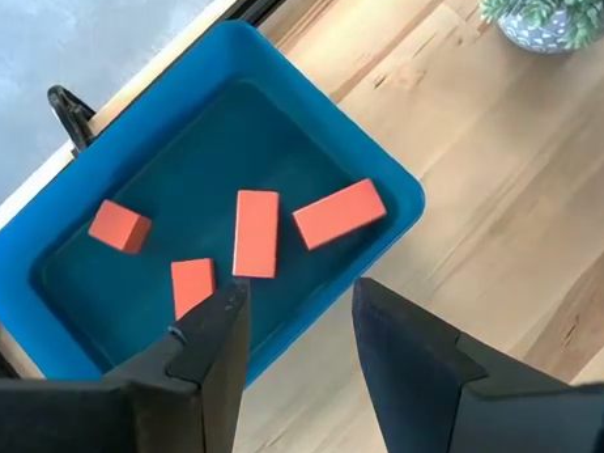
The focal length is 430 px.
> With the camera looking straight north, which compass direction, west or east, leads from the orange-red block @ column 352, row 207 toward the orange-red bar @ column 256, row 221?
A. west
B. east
A
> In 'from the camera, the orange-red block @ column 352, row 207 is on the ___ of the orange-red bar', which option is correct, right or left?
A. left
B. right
B
